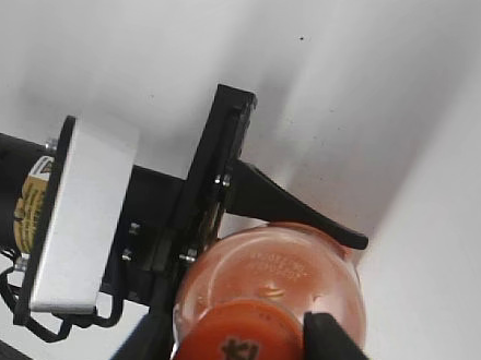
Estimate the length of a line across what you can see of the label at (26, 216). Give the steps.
Real size ≈ 4.6 cm
Opposite edges: (18, 249), (41, 157)
Size in the image = sqrt((41 - 18)^2 + (249 - 157)^2) = 95 px
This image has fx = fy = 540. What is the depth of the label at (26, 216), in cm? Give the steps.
Distance from the camera = focal length * real size / size in the image = 540 * 4.6 / 95 = 26.1 cm
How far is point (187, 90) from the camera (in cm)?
35.2
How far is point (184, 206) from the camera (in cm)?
24.3
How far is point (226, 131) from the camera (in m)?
0.26
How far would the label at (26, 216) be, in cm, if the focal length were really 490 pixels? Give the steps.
Distance from the camera = focal length * real size / size in the image = 490 * 4.6 / 95 = 23.7 cm
